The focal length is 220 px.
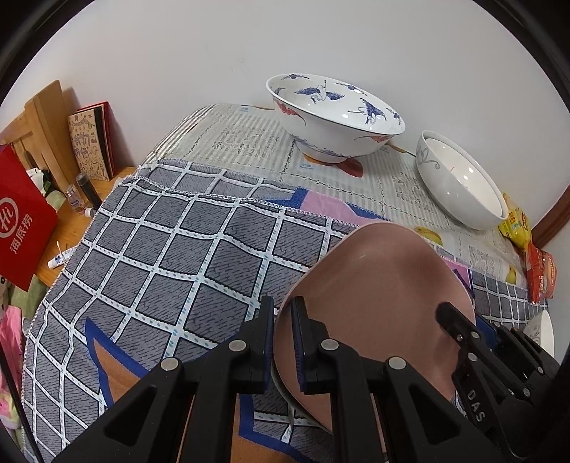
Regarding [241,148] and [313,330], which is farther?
[241,148]

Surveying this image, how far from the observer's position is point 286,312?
114 mm

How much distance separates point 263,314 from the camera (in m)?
0.099

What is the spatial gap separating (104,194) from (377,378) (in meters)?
0.610

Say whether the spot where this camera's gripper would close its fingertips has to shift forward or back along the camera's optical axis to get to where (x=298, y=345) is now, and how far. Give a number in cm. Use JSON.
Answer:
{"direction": "back", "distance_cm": 5.1}

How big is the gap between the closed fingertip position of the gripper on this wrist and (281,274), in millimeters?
40

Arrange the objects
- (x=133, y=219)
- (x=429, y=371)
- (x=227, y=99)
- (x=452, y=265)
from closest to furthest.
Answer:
(x=429, y=371), (x=133, y=219), (x=452, y=265), (x=227, y=99)

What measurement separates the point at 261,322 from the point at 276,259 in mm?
82

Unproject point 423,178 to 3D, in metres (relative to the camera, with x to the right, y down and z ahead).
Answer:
(0.207, -0.101, 0.260)

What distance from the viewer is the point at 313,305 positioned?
5.21 inches

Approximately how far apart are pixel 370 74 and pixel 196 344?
0.411 meters

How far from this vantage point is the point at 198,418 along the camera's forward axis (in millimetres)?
42

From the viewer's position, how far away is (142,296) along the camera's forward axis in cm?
13.3

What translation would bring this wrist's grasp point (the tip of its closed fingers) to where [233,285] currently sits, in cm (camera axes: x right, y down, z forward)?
(-3.4, -0.8, 2.0)

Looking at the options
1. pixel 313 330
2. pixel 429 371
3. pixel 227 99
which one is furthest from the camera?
pixel 227 99

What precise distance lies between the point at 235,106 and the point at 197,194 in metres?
0.231

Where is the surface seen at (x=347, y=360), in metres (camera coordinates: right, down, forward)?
(0.023, 0.039, 0.066)

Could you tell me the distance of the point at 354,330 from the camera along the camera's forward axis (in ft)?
0.430

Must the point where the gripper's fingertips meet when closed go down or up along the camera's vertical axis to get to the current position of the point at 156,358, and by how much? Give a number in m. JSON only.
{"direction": "down", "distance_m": 0.032}

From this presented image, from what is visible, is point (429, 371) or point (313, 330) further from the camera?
point (429, 371)

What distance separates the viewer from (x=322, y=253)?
0.588 feet

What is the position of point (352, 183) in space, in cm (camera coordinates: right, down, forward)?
(8.6, -7.9, 25.1)

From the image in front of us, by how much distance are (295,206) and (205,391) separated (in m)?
0.172

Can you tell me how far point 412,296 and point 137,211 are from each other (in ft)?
0.831

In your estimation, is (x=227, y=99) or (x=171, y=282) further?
(x=227, y=99)

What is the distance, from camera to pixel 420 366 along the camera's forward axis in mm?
121

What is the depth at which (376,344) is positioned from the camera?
0.421 ft
